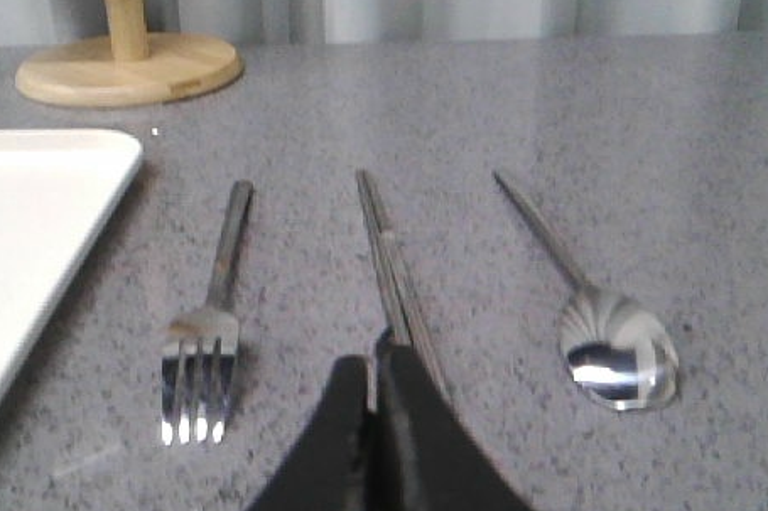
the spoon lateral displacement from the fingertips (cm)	7.8 right
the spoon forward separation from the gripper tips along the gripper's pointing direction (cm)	13.5
